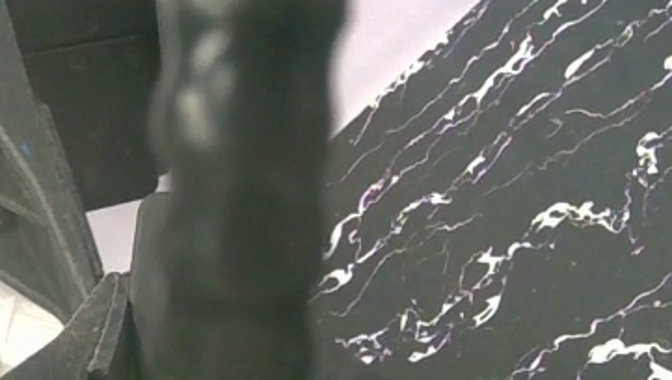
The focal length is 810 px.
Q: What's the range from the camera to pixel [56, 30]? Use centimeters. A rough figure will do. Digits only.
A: 20
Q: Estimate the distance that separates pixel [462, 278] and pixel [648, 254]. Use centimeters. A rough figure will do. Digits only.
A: 13
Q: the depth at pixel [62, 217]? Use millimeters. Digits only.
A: 165
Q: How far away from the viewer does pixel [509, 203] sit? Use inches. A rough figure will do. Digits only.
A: 23
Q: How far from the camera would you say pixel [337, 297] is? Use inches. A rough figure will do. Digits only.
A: 26
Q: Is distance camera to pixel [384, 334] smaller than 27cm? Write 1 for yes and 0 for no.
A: 0
